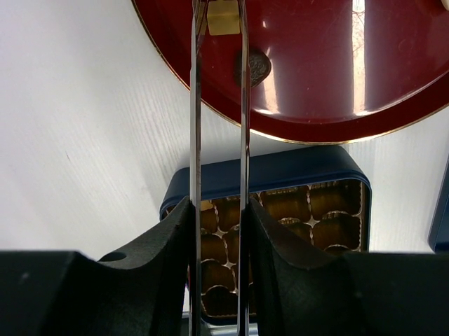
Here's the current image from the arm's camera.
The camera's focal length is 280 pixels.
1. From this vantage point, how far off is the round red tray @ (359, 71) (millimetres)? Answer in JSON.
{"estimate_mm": 227}
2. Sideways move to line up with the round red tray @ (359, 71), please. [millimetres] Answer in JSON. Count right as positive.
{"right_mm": 116}
